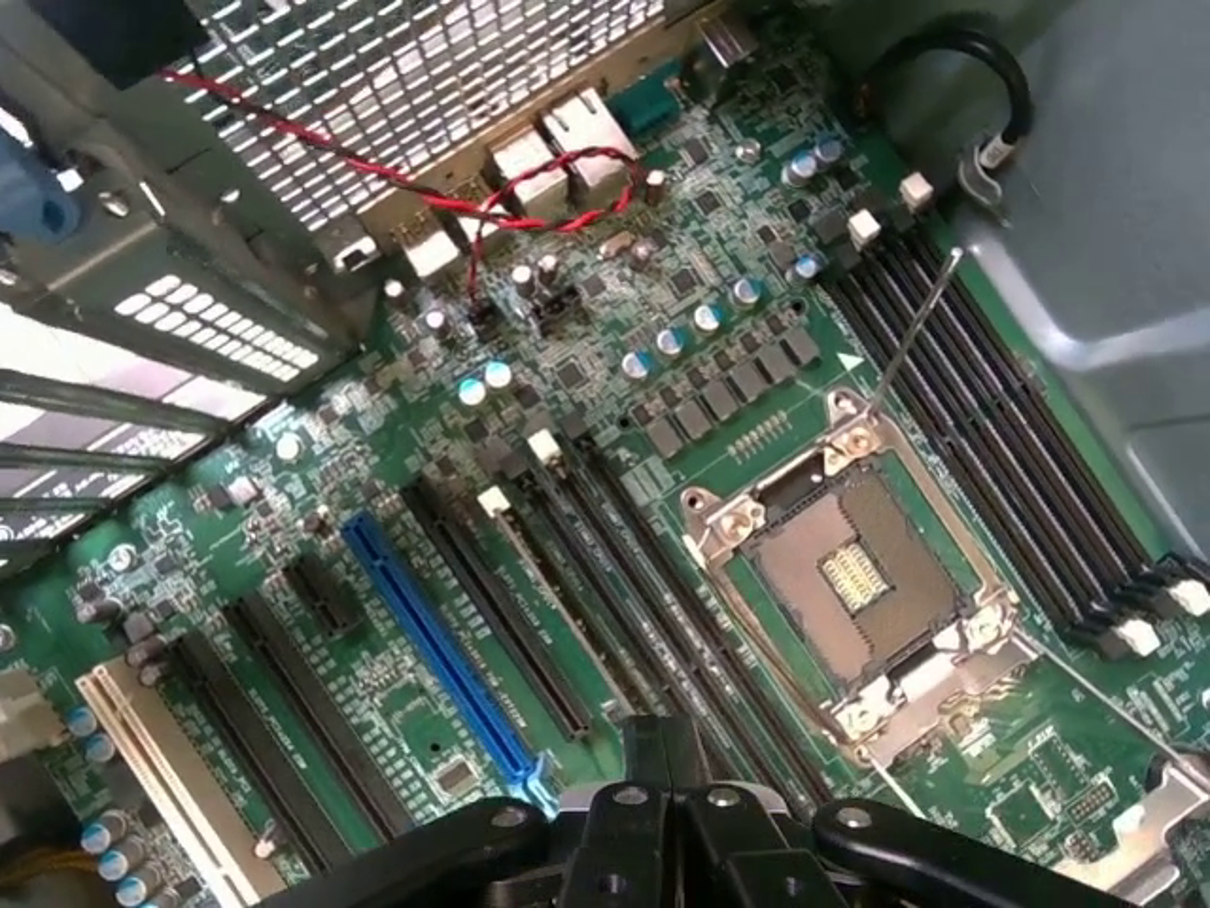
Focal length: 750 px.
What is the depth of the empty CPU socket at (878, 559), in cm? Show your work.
True size ≈ 7.7 cm
Edge pixels: (758, 646), (953, 507)
Size in the image = sqrt((953 - 758)^2 + (646 - 507)^2) = 239 px
Distance = focal length * true size / size in the image = 750 * 7.7 / 239 = 24.2 cm
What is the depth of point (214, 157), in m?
0.144
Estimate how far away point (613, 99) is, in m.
0.221
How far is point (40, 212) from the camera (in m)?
0.109
